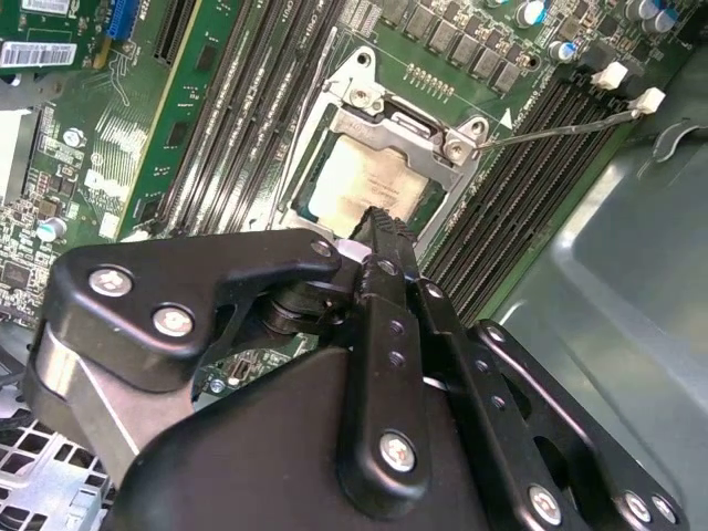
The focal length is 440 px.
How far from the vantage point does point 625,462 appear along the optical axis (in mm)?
90

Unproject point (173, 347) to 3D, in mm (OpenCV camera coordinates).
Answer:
(-26, 12, 64)

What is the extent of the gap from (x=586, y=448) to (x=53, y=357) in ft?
0.336

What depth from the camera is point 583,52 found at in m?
0.175

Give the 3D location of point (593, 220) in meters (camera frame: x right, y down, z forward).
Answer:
(0.111, -0.020, 0.200)

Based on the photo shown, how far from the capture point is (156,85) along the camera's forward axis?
175 mm

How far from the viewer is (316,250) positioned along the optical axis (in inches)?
4.39

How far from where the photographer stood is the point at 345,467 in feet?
0.198

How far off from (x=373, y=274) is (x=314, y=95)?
98mm

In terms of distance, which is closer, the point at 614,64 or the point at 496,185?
the point at 614,64

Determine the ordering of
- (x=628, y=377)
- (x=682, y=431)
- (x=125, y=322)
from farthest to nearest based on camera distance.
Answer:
(x=628, y=377) → (x=682, y=431) → (x=125, y=322)

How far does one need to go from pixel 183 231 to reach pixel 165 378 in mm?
143

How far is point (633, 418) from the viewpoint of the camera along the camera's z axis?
0.141m

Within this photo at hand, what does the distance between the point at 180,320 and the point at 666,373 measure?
147 mm

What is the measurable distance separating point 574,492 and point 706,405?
66 millimetres

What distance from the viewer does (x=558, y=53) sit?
0.554 feet

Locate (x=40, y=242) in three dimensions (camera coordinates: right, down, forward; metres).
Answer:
(-0.144, -0.010, 0.201)

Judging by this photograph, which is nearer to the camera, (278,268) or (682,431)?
(278,268)

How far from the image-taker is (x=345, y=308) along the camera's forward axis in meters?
0.114

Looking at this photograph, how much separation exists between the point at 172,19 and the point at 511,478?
176 mm

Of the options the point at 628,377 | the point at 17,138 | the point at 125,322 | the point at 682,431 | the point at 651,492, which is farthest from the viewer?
the point at 17,138

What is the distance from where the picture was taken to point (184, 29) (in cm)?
16.1
